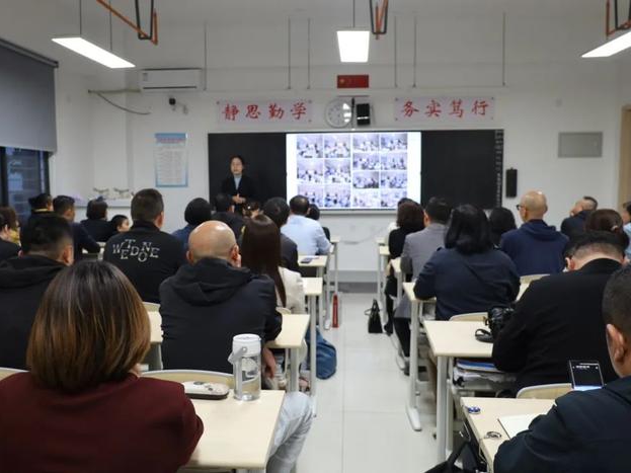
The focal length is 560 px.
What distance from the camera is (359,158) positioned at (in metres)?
7.79

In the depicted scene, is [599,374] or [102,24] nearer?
[599,374]

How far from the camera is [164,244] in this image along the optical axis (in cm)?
352

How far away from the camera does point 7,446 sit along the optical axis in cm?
121

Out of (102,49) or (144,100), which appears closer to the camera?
(102,49)

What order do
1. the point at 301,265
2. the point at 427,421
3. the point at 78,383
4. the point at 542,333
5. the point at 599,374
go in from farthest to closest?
the point at 301,265 > the point at 427,421 > the point at 542,333 > the point at 599,374 > the point at 78,383

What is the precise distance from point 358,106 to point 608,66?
3.33 m

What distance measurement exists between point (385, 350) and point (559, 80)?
4.83 meters

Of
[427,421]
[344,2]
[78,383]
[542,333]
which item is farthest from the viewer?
[344,2]

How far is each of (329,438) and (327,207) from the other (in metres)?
4.93

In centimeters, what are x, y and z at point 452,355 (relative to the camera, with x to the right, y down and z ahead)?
(59, 51, 242)

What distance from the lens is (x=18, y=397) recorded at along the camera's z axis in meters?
1.22

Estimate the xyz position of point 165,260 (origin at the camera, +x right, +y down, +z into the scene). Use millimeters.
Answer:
(-943, 153, 3506)

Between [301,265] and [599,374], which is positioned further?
[301,265]

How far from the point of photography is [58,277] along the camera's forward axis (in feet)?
4.13

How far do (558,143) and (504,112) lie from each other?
846 millimetres

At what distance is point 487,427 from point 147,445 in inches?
39.8

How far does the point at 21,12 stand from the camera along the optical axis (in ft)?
20.0

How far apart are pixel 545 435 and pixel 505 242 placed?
10.9ft

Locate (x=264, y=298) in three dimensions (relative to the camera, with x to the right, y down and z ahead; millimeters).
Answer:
(-203, 247, 2241)

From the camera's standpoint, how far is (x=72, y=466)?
1170 millimetres

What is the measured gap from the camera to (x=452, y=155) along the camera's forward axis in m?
7.61

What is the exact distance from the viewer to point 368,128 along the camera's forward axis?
7.66m
